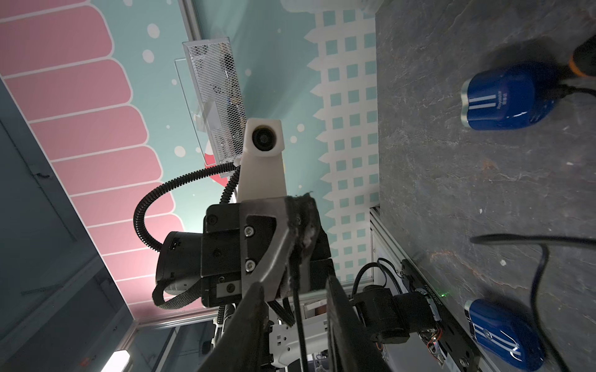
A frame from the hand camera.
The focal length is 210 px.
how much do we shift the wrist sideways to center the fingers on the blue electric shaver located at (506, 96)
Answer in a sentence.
The side-to-side move that centers the gripper on the blue electric shaver located at (506, 96) is 19.2 cm to the right.
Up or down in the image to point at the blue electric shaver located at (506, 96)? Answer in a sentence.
In the wrist camera frame, the gripper points at the blue electric shaver located at (506, 96) by going up.
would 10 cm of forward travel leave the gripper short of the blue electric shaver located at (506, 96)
Yep.
